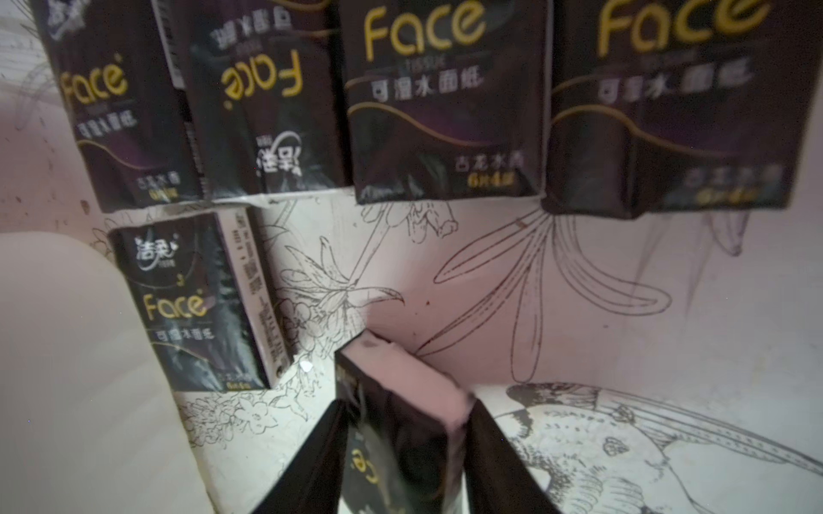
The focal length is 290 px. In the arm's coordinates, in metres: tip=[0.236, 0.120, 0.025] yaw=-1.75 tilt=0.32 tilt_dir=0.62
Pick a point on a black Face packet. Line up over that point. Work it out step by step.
Black Face packet: pixel (400, 449)
Spot straight below the gripper: (406, 416)
Offset right in the picture ≈ 0.001 m
Offset up in the picture ≈ 0.000 m
Picture right, in the arm's axes = (cos(yaw), sin(yaw)) = (cos(-1.75), sin(-1.75)) = (-0.178, -0.984)
Picture up, in the arm's axes = (-sin(yaw), cos(yaw)) = (0.984, -0.178)
Move = offset right · picture right + offset up · picture up = 0.001 · (-0.178, -0.984) + 0.000 · (0.984, -0.178) = (0.000, -0.001) m
Goal = tip + move = (0.236, 0.120) + (0.000, -0.001) = (0.236, 0.119) m
Distance to move = √(0.000² + (-0.001)²) = 0.001 m
Lined up already (within 0.02 m)? 0.001 < 0.02, so yes
